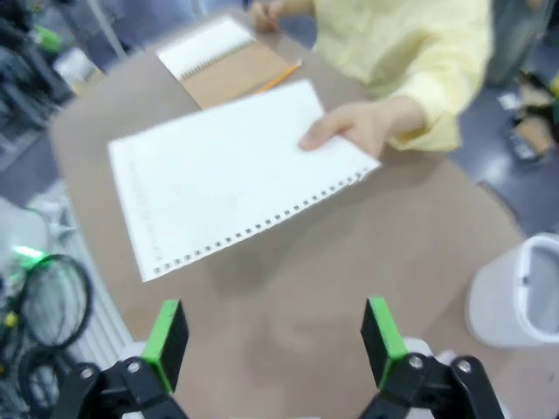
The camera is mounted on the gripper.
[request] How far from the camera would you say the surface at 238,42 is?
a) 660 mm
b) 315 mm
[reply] a
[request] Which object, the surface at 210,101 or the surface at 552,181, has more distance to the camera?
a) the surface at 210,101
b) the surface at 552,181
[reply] b
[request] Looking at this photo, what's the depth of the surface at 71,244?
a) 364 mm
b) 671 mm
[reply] b
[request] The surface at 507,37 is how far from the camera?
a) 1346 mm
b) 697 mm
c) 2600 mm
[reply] a
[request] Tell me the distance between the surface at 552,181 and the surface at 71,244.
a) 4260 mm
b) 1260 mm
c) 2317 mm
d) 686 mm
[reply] c
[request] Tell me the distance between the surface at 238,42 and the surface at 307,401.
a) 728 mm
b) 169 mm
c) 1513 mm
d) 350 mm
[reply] a
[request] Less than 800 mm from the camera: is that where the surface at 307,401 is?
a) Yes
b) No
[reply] a
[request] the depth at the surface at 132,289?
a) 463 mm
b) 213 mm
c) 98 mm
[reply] a
